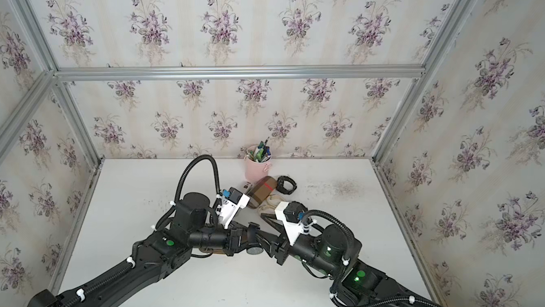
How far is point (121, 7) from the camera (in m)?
0.837
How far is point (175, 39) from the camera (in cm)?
90.8
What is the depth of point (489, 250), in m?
0.770
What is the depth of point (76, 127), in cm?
108.5
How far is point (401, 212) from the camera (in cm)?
111.2
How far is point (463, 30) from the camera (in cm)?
84.4
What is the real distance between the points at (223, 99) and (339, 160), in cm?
55.3
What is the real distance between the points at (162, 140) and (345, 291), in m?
0.872
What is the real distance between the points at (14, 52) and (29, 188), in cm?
37.1
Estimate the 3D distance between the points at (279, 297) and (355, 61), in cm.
78.3
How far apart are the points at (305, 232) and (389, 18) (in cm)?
71.2
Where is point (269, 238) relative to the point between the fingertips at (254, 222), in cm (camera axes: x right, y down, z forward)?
2.6, 2.7, -6.4
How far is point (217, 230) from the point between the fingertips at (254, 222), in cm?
9.3
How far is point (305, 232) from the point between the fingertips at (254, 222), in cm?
13.1
